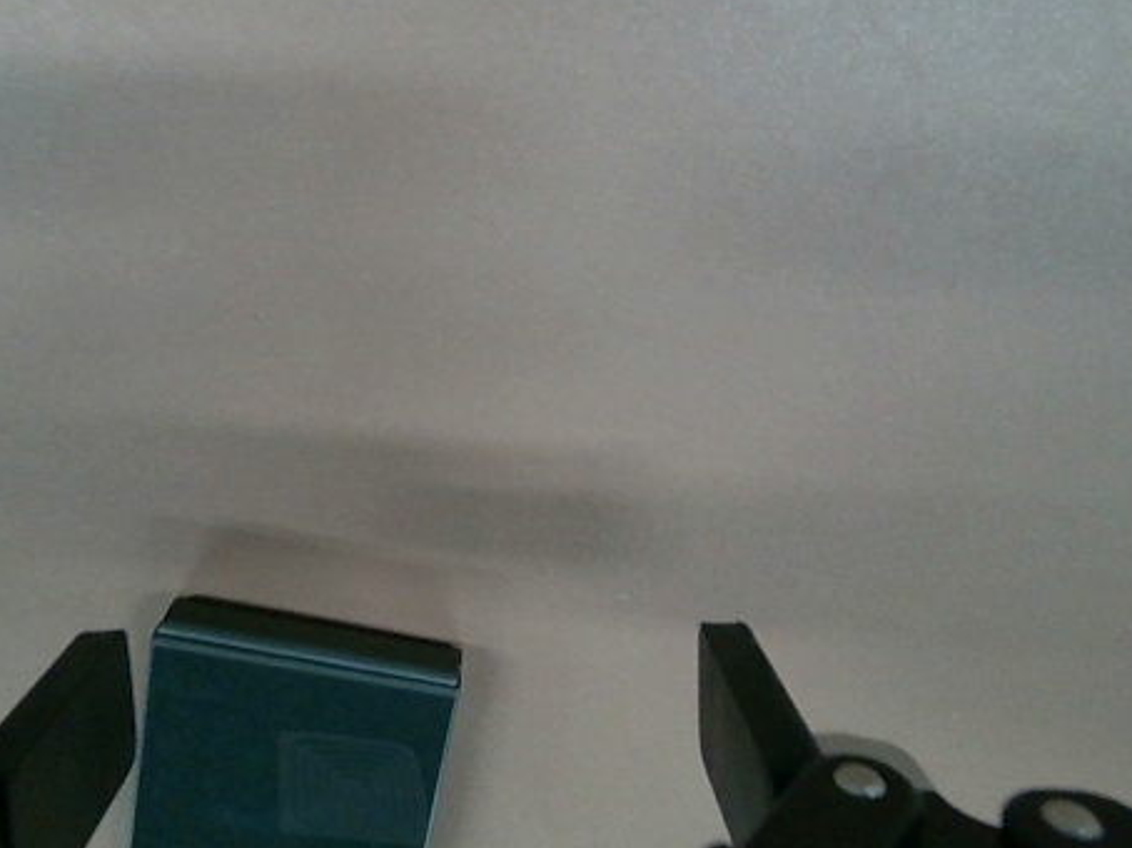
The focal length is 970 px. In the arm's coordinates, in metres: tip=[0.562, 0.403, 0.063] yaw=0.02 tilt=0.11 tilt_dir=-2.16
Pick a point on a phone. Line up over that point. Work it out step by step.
Phone: pixel (295, 751)
Spot straight below the gripper: (446, 496)
Error right in the image ≈ -0.034 m
Error up in the image ≈ -0.055 m
Image right, in the arm's axes = (cos(yaw), sin(yaw)) = (cos(0.02), sin(0.02)) = (1.000, 0.020)
Image up, in the arm's axes = (-sin(yaw), cos(yaw)) = (-0.020, 1.000)
Move = error right * image right + error up * image up = -0.034 * (1.000, 0.020) + (-0.055) * (-0.020, 1.000) = (-0.033, -0.056) m
New position = tip + move = (0.562, 0.403) + (-0.033, -0.056) = (0.529, 0.347) m
Distance to move = sqrt((-0.033)^2 + (-0.056)^2) = 0.065 m
Lined up before moving (within 0.02 m)? 0.065 >= 0.02, so no
